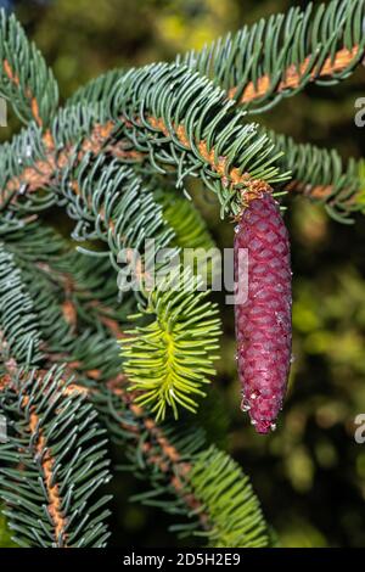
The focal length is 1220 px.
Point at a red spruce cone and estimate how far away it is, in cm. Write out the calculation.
Location: (264, 312)
Edges: (264, 192), (264, 431)
Apparent size = 431 - 192 = 239 px
Physical size: about 8.3 cm
Distance from the camera = focal length * physical size / apparent size = 1220 * 8.3 / 239 = 42.4 cm
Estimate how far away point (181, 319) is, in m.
0.456
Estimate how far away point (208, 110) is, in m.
0.457
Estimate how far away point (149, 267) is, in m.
0.477
